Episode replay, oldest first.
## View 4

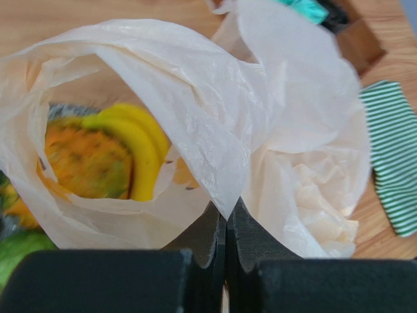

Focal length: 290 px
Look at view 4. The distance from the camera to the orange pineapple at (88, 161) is 25 cm.
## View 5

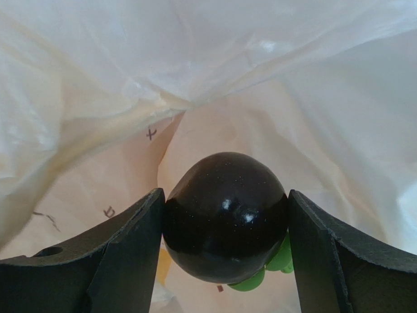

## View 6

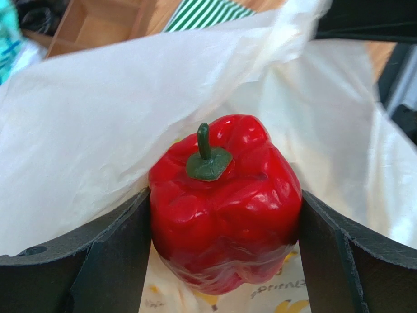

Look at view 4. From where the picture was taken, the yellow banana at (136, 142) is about 30 cm away.
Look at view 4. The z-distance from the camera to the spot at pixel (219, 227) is 10 cm.
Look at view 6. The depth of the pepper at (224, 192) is 11 cm.
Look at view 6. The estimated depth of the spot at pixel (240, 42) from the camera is 15 cm.
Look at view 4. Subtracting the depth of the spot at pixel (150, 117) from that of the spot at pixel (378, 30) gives 34 cm.
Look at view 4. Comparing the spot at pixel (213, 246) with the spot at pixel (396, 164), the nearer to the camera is the spot at pixel (213, 246).
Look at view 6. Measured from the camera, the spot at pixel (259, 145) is 12 cm away.
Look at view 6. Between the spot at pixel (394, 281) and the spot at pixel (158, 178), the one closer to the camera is the spot at pixel (394, 281).
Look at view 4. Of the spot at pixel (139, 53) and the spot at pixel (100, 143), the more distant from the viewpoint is the spot at pixel (100, 143).
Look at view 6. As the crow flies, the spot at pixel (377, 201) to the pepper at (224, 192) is 10 cm.
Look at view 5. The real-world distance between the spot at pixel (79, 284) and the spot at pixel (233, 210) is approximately 7 cm.
